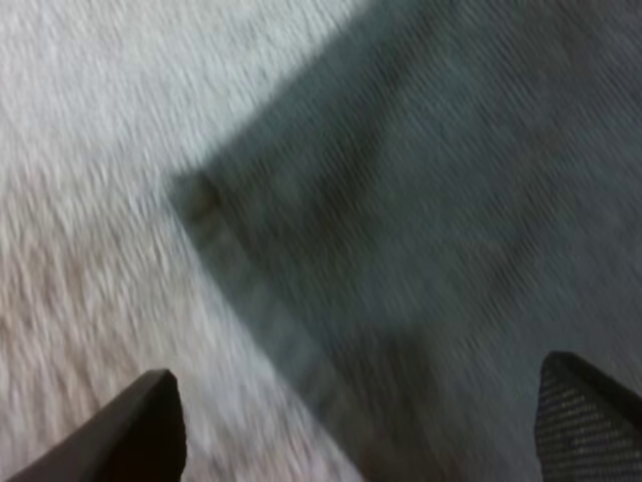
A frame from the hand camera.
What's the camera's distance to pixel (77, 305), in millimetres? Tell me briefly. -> Pixel (77, 305) appears at a camera distance of 178 millimetres.
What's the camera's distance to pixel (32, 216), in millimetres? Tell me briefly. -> Pixel (32, 216) appears at a camera distance of 181 millimetres.
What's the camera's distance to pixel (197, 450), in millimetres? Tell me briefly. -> Pixel (197, 450) appears at a camera distance of 175 millimetres.
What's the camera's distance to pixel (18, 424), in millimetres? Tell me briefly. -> Pixel (18, 424) appears at a camera distance of 170 millimetres.
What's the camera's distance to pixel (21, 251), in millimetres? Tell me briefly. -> Pixel (21, 251) appears at a camera distance of 179 millimetres.
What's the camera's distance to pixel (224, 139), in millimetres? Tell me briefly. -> Pixel (224, 139) appears at a camera distance of 195 millimetres.
